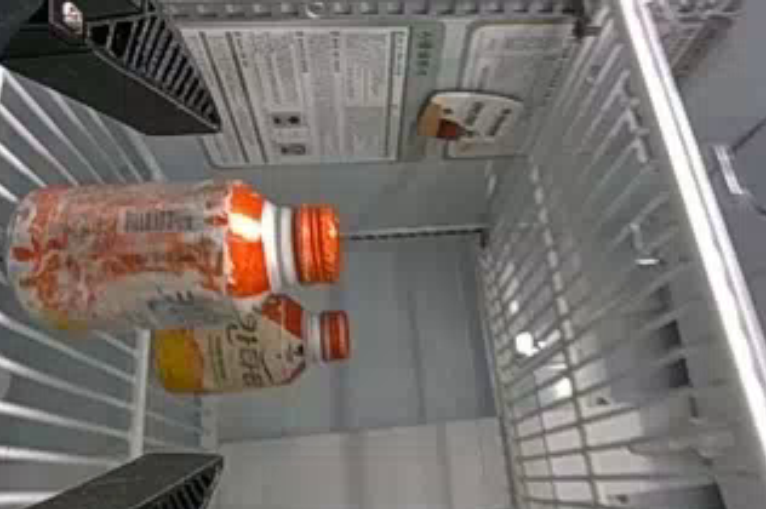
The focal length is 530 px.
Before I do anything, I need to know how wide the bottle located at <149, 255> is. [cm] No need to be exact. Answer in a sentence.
The estimated width of the bottle located at <149, 255> is 6cm.
